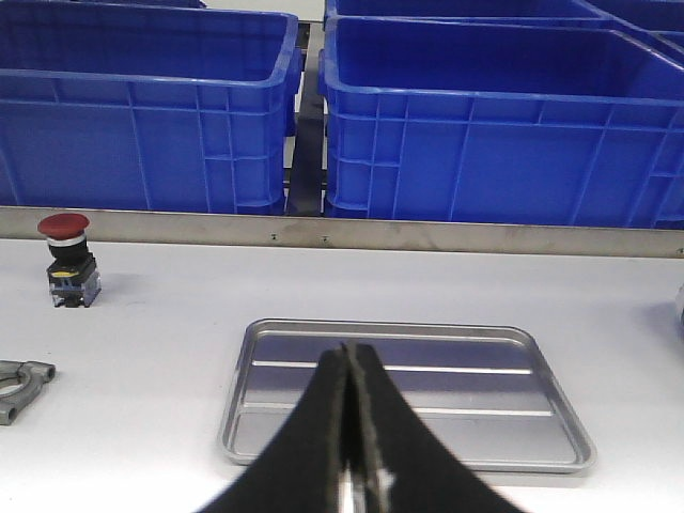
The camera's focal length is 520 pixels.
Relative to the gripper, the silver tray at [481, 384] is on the right.
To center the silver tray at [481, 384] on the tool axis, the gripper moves 0.102 m to the right and 0.166 m down.
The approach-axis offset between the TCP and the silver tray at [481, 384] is 0.236 m.
